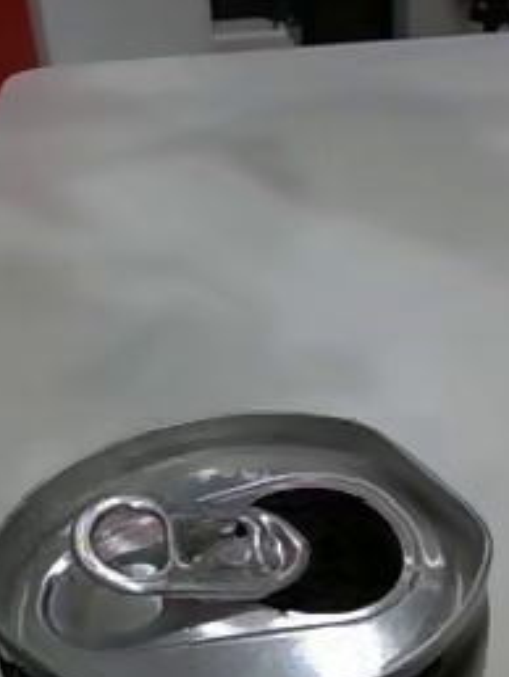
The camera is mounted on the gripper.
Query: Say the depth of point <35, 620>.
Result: 9.6 cm
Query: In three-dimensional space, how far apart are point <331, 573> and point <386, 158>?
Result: 49.7 cm
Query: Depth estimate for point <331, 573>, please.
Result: 10.0 cm
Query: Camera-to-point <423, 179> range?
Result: 54.4 cm
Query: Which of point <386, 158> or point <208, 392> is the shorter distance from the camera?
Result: point <208, 392>
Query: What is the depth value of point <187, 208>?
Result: 51.5 cm
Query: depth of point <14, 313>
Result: 41.6 cm
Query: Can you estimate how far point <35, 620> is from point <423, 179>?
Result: 47.3 cm
